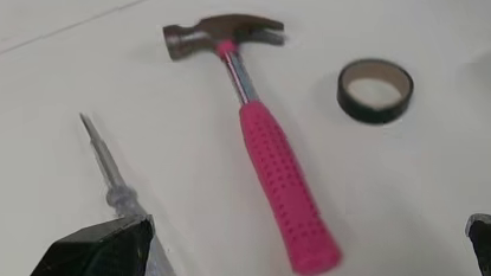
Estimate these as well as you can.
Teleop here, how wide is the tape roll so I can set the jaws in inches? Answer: 1.7 inches.
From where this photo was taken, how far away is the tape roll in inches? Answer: 10.8 inches.
